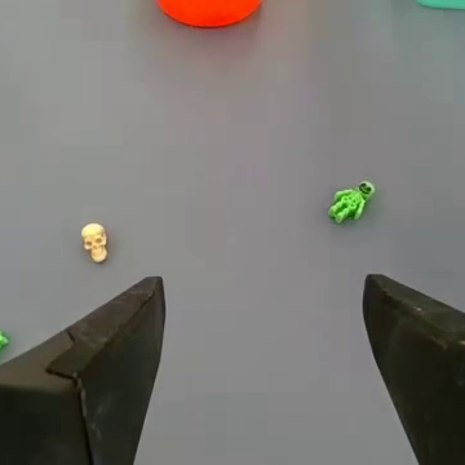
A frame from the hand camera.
[request] How far forward of the tool tip is the green skeleton at (350, 198), along the tool axis, in centimeters? No need to be exact. Answer in a sentence.
[reply] The approach-axis offset between the TCP and the green skeleton at (350, 198) is 17 cm.
[request] Q: how far are the fingertips from the cream skull, in centimeters? No need to be exact. Answer in a sentence.
[reply] The cream skull lies roughly 17 cm from the fingertips.
[request] How far laterally do the gripper fingers have to travel to be aligned with the green skeleton at (350, 198), in centimeters? No need to be exact. Answer in a sentence.
[reply] The left/right gap between the gripper fingers and the green skeleton at (350, 198) measures 7 cm right.
